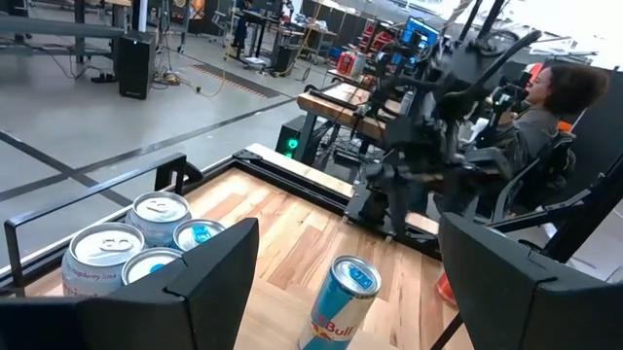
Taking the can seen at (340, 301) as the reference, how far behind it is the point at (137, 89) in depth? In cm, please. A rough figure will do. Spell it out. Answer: two hundred ninety-four centimetres
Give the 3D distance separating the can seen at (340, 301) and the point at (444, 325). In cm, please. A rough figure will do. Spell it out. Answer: thirty-four centimetres
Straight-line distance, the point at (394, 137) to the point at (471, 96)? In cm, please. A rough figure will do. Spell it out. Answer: ten centimetres
